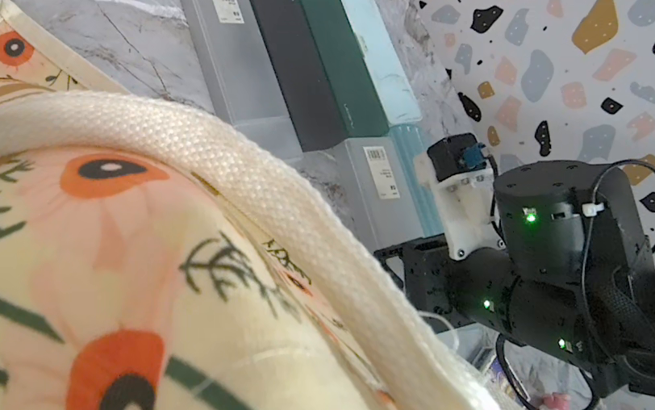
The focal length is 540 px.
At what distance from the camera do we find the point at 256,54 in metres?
0.546

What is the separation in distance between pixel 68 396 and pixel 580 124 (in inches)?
31.95

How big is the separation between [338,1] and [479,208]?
305mm

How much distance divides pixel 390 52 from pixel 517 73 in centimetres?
22.1

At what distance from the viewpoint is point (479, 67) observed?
0.862 metres

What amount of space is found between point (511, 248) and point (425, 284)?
0.092 meters

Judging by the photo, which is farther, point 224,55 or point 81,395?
point 224,55

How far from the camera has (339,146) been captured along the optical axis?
1.987 feet

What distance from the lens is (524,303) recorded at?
1.376 feet

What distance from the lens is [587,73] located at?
795mm

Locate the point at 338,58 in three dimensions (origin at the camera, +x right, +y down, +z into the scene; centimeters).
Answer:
(0.8, -15.5, 63.0)

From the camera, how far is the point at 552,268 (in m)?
0.390

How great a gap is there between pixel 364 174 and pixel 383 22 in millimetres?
215

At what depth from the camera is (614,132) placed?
2.619 feet

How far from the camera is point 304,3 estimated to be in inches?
24.33

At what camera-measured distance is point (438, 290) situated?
48.2 centimetres

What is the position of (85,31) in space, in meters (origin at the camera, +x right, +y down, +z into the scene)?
(-0.214, -0.145, 0.439)

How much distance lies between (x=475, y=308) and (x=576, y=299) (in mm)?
82

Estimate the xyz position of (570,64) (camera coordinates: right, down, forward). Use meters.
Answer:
(0.292, -0.173, 0.801)
